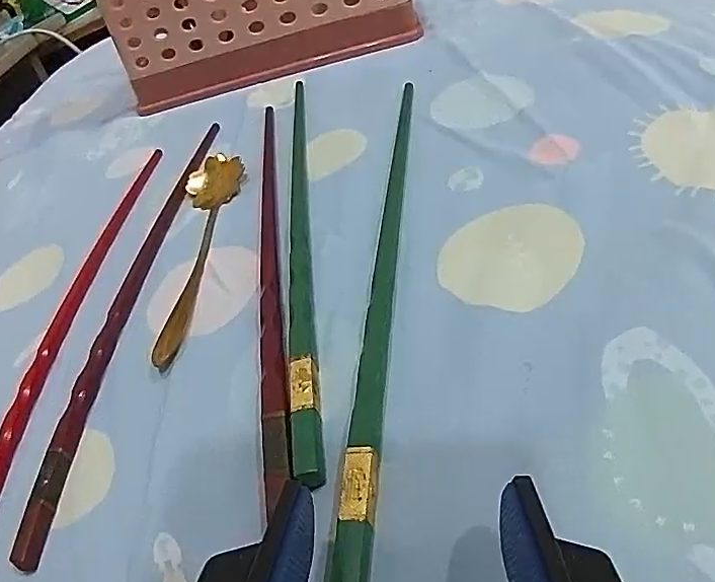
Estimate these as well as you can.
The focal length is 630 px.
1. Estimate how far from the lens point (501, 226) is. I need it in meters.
0.199 meters.
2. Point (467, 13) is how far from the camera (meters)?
0.358 meters.
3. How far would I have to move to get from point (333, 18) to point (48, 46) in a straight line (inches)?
22.8 inches.
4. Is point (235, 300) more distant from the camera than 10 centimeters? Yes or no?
Yes.
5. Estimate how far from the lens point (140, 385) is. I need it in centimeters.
19.2 centimeters.
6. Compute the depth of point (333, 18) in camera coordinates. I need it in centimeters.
34.1 centimeters.
